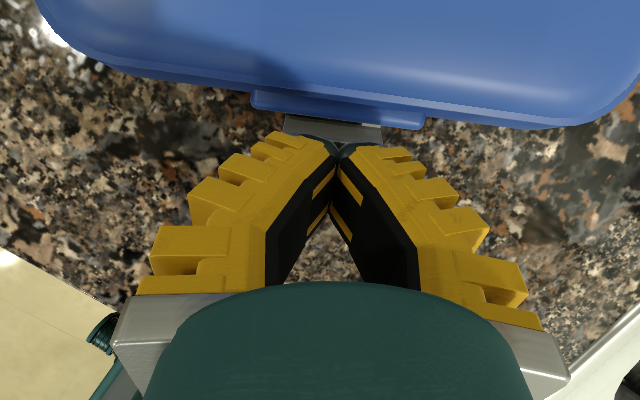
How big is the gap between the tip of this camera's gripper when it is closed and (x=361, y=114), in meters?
0.03

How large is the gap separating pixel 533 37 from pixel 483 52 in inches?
0.64

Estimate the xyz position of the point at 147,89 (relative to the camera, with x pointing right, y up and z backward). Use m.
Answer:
(-0.092, 0.059, -0.173)

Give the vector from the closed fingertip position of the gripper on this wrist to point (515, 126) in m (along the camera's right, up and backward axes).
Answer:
(0.076, 0.026, -0.015)

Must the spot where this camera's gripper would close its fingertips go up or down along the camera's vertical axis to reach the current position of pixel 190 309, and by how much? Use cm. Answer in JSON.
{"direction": "down", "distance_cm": 2.3}

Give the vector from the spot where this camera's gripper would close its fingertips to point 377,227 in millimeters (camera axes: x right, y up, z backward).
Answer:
(12, -12, 25)

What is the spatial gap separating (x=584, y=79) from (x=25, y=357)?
5.967 ft

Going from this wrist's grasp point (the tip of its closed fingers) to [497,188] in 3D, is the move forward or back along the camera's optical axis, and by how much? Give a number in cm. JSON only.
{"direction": "forward", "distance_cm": 7.6}

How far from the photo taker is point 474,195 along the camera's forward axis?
7.69 inches

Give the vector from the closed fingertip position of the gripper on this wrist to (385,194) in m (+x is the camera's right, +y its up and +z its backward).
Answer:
(0.014, -0.002, 0.024)

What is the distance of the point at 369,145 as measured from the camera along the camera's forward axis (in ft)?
0.37

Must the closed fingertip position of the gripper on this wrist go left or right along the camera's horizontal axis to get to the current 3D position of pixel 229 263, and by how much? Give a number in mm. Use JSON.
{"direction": "left", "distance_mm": 23}

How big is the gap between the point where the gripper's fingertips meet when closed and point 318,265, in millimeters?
97

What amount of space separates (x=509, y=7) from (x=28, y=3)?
0.704ft

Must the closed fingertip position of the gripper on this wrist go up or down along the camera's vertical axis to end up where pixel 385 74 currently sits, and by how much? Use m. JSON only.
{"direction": "up", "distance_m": 0.037}

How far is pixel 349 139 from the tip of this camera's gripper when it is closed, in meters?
0.03

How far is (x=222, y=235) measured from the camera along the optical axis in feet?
0.24

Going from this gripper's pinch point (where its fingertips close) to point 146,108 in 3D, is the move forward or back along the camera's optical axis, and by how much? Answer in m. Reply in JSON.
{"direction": "forward", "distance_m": 0.057}

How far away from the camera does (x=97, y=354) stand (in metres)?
1.28

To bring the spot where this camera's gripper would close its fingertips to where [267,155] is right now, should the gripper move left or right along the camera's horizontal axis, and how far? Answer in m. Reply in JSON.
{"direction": "left", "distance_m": 0.021}
